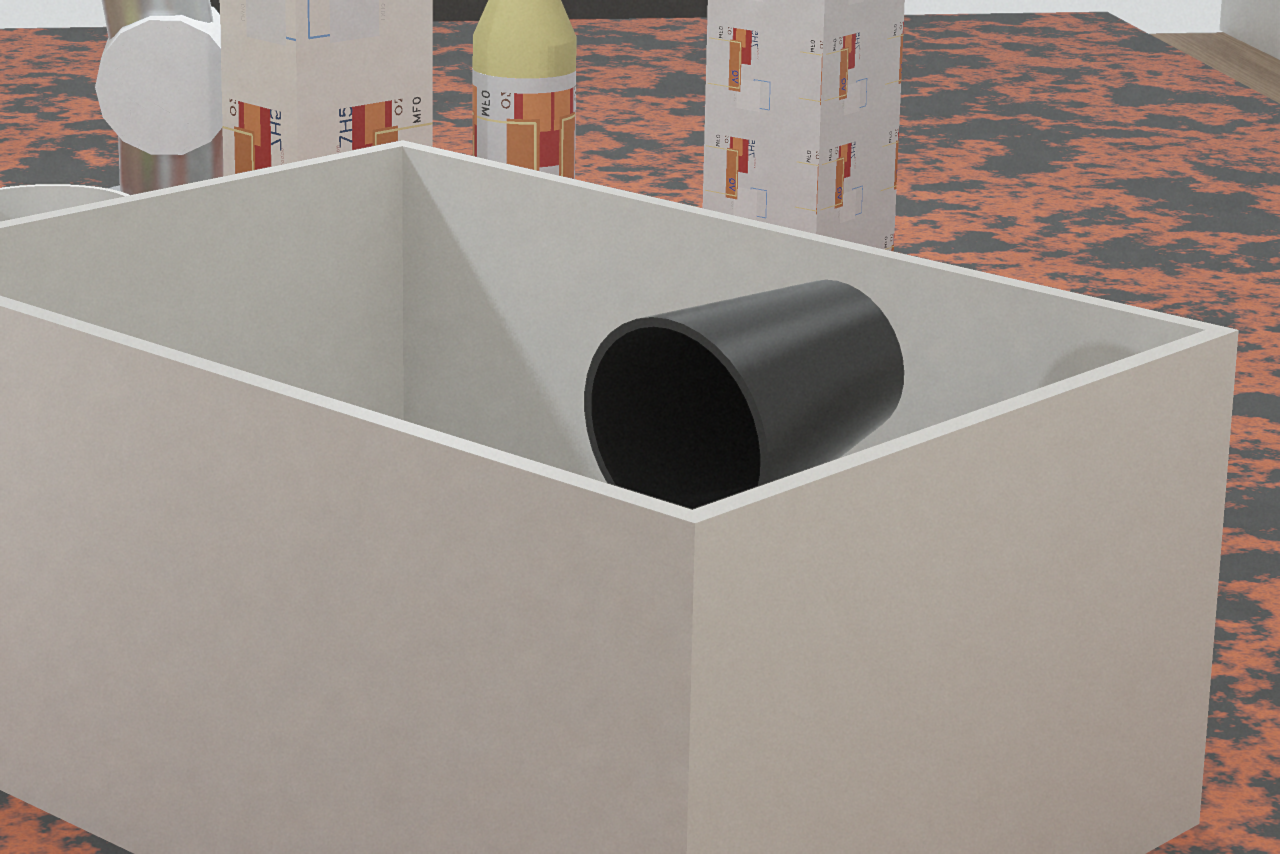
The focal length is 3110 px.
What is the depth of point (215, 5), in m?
2.824
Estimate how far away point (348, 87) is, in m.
1.602
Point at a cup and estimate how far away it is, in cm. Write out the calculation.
Pixel: (699, 417)
Endpoints: (587, 430), (903, 363)
Size in pixels = sqrt((903 - 587)^2 + (430 - 363)^2) = 323 px
Physical size: about 10.1 cm
Depth = focal length * physical size / size in pixels = 3110 * 10.1 / 323 = 97.2 cm
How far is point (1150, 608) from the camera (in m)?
0.975
